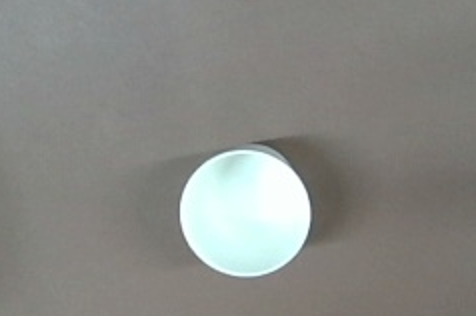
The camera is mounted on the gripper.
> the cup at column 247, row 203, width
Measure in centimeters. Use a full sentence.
To grasp the cup at column 247, row 203, the gripper must open about 8.2cm.
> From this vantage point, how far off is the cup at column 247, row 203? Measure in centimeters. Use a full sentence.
Measured from the camera, the cup at column 247, row 203 is 49.3cm away.
